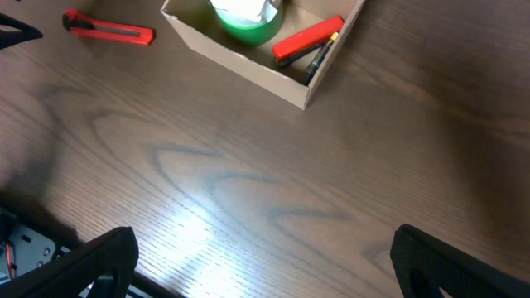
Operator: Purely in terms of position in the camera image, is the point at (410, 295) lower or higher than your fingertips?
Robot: lower
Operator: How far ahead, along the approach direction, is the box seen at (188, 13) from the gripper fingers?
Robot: about 30.6 cm
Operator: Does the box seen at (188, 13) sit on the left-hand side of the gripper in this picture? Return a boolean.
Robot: true
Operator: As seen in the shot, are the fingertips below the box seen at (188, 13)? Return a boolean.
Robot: true
